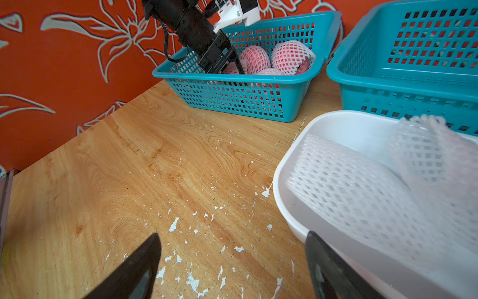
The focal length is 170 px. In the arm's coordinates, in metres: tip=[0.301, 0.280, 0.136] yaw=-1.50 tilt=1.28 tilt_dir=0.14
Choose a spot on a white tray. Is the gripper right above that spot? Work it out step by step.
White tray: pixel (359, 130)
Spot straight below the gripper: (260, 283)
Offset right in the image ≈ 0.148 m
Offset up in the image ≈ 0.136 m
Image right, in the arm's axes = (cos(yaw), sin(yaw)) = (cos(-1.50), sin(-1.50)) = (0.071, -0.997)
Image up, in the arm's axes = (-sin(yaw), cos(yaw)) = (0.997, 0.071)
Move = offset right × image right + offset up × image up = 0.148 × (0.071, -0.997) + 0.136 × (0.997, 0.071) = (0.146, -0.138) m
New position = tip + move = (0.301, 0.280) + (0.146, -0.138) = (0.447, 0.142) m
Length of the move = √(0.146² + (-0.138)²) = 0.201 m
Lined up (within 0.02 m)? 0.201 ≥ 0.02, so no
